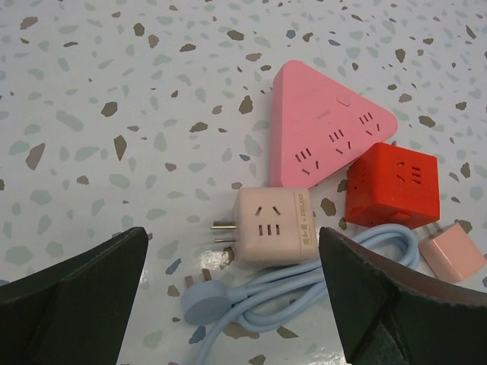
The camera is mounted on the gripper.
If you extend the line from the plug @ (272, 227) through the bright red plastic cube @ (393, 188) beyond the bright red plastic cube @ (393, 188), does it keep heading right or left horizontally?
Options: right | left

right

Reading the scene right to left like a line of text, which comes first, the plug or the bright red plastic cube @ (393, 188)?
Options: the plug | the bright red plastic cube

the bright red plastic cube

